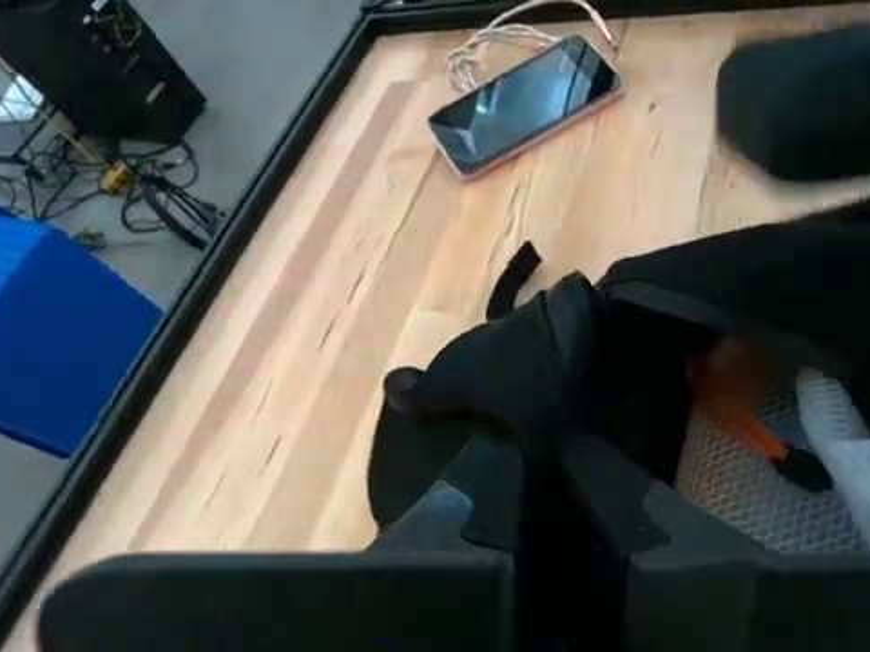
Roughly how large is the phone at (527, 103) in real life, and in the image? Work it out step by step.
True size ~ 15.2 cm
Opposite edges: (442, 152), (604, 59)
Size in pixels = sqrt((604 - 442)**2 + (152 - 59)**2) = 187 px
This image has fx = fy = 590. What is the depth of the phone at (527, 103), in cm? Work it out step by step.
Depth = focal length * true size / size in pixels = 590 * 15.2 / 187 = 48.0 cm
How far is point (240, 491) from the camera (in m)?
0.387
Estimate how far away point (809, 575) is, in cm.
3.5
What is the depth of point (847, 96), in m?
0.114
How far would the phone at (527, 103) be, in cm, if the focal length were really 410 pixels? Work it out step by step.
Depth = focal length * true size / size in pixels = 410 * 15.2 / 187 = 33.3 cm
